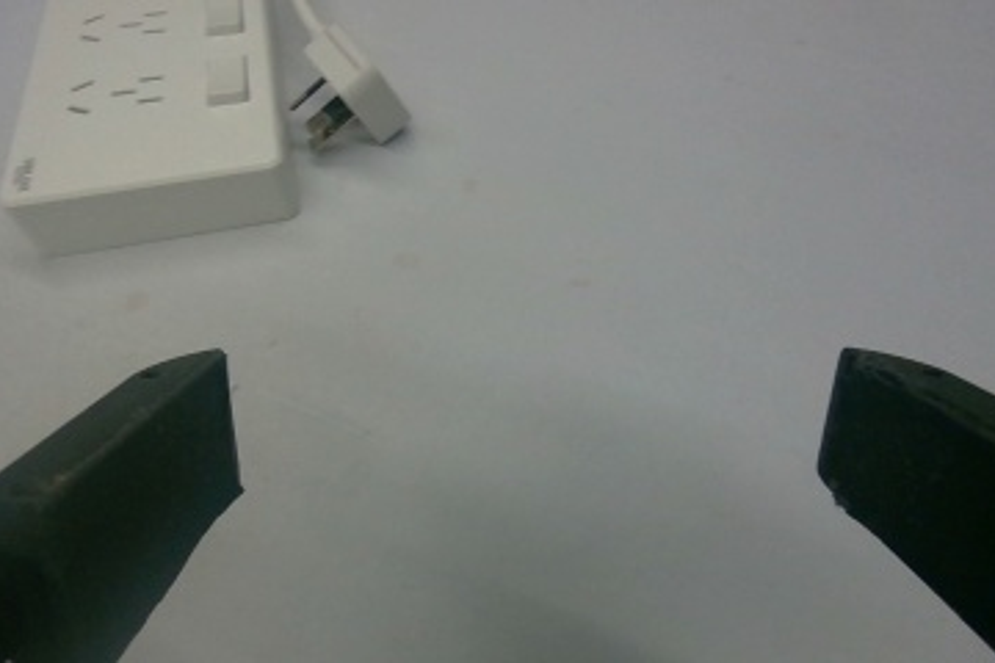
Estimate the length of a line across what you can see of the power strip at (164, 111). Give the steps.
Actual size: about 8.6 cm
Edges: (17, 133), (277, 95)
Size in pixels = sqrt((277 - 17)^2 + (133 - 95)^2) = 263 px
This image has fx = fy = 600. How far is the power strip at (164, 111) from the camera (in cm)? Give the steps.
Distance = focal length * actual size / size in pixels = 600 * 8.6 / 263 = 19.6 cm
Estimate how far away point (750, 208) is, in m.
0.224
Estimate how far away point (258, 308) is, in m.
0.193
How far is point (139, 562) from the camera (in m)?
0.069
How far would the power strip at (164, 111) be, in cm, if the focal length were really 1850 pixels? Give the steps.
Distance = focal length * actual size / size in pixels = 1850 * 8.6 / 263 = 60.5 cm
